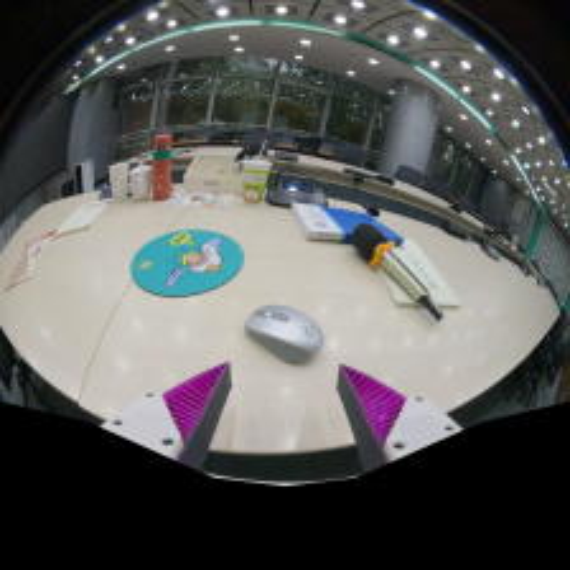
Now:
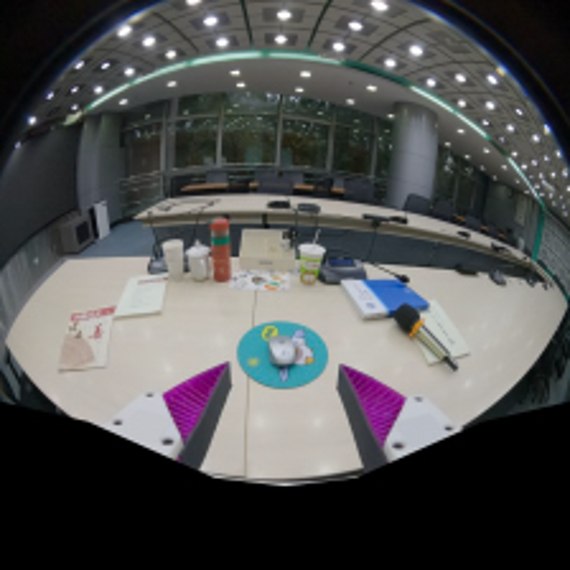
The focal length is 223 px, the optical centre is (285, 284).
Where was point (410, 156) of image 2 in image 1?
[407, 130]
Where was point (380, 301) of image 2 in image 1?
[336, 224]
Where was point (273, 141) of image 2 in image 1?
[268, 105]
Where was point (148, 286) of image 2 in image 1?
[91, 209]
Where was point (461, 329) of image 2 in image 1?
[447, 279]
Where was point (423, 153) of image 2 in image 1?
[420, 130]
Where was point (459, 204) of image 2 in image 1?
[454, 190]
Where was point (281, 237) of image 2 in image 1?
[233, 161]
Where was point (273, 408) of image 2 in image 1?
[140, 318]
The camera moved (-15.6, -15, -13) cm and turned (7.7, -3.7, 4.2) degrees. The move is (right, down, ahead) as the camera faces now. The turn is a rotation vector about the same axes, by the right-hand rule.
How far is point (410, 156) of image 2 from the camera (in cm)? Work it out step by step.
Match in image 1: (407, 130)
Lens distortion: too large to triangulate
Depth ≈ 310.5 cm
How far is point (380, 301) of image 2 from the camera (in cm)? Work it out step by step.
Match in image 1: (336, 224)
Lens distortion: too large to triangulate
Depth ≈ 69.7 cm
